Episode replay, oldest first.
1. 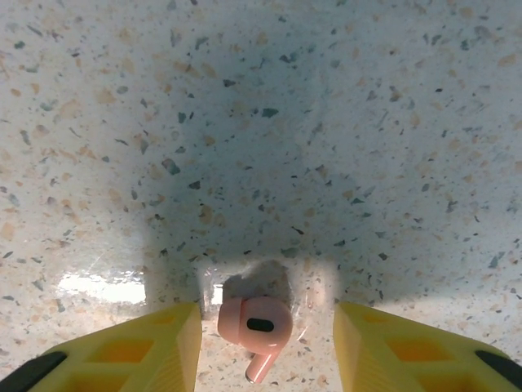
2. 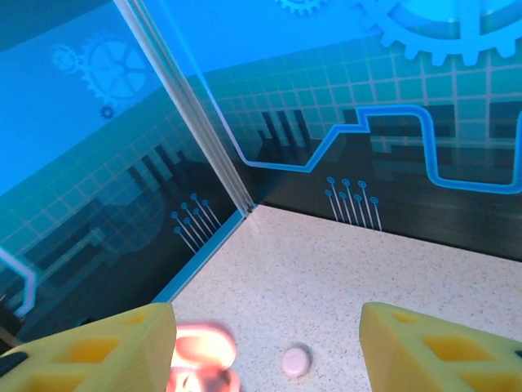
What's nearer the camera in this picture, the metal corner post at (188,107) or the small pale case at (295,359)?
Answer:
small pale case
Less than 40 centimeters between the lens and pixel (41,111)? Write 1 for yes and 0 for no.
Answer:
0
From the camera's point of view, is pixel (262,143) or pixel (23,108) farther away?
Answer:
pixel (262,143)
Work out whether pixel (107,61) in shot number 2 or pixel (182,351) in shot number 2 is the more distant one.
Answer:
pixel (107,61) in shot number 2
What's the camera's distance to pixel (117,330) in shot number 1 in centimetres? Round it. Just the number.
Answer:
7
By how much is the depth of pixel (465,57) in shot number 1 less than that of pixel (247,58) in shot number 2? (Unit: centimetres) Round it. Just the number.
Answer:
54
